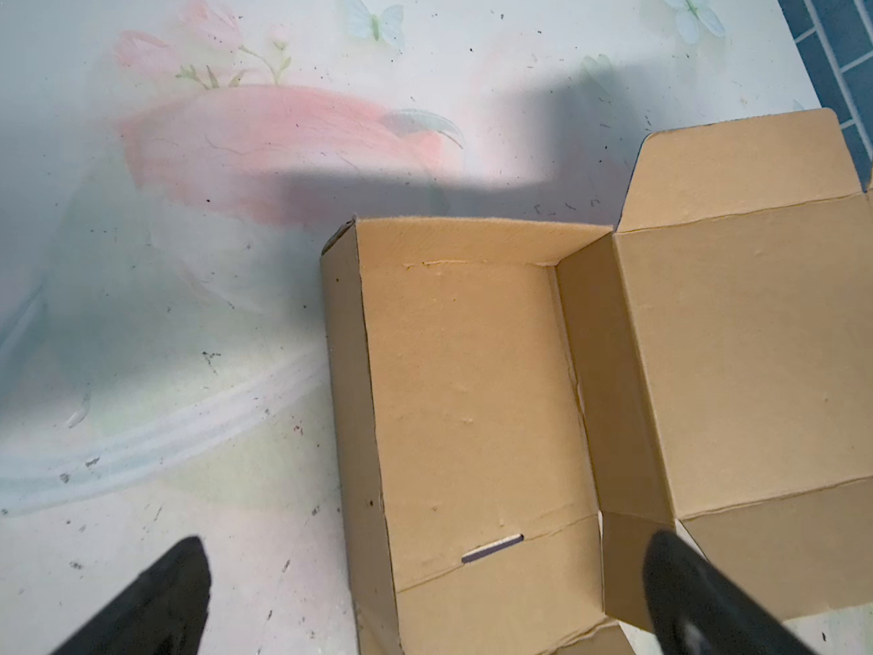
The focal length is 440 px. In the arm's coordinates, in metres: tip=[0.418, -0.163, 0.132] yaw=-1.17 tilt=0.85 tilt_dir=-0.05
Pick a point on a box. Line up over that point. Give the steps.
Box: pixel (734, 367)
Where the gripper would land: (298, 492)
Offset right in the image ≈ 0.211 m
Offset up in the image ≈ 0.052 m
Image right, in the arm's axes = (cos(yaw), sin(yaw)) = (cos(-1.17), sin(-1.17)) = (0.390, -0.921)
Image up, in the arm's axes = (-sin(yaw), cos(yaw)) = (0.921, 0.390)
Move = offset right × image right + offset up × image up = 0.211 × (0.390, -0.921) + 0.052 × (0.921, 0.390) = (0.130, -0.174) m
Goal = tip + move = (0.418, -0.163) + (0.130, -0.174) = (0.548, -0.337) m
Length of the move = √(0.130² + (-0.174)²) = 0.217 m
Lined up before moving (within 0.02 m)? 0.217 ≥ 0.02, so no
